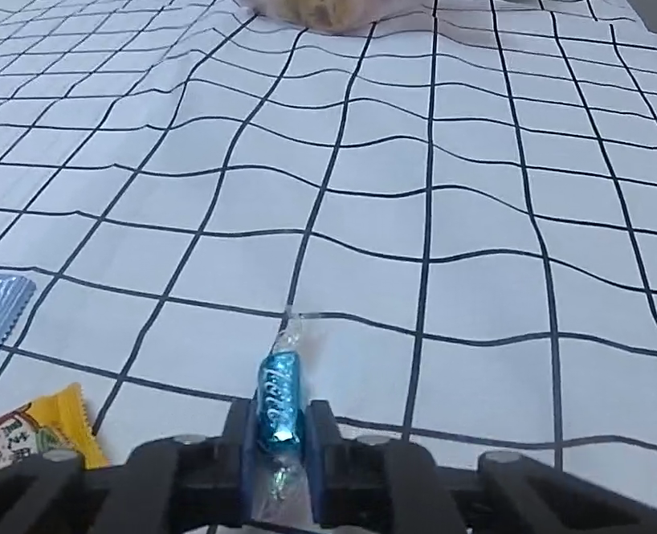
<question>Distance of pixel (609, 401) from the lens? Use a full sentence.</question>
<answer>The camera depth at pixel (609, 401) is 17.4 cm.</answer>
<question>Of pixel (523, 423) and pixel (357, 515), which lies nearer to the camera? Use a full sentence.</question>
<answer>Between pixel (523, 423) and pixel (357, 515), the one closer to the camera is pixel (357, 515).</answer>
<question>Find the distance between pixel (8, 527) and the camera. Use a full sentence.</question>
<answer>The picture puts pixel (8, 527) at a depth of 6.0 cm.</answer>
